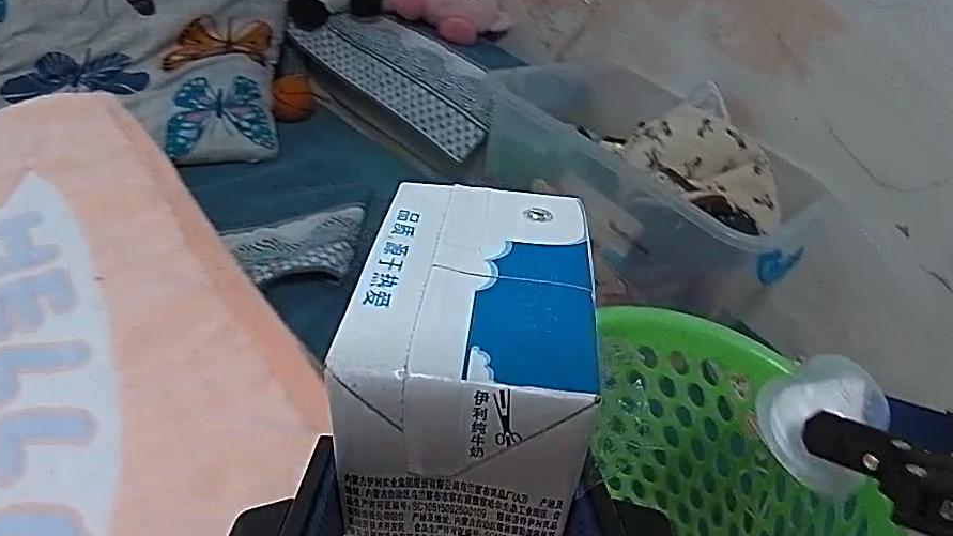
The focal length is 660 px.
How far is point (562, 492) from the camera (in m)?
0.098
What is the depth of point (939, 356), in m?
0.735
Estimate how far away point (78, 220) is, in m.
0.367
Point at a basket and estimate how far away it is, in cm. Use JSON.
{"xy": [676, 446], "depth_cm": 44.5}
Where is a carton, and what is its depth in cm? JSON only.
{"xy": [462, 354], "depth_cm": 9.3}
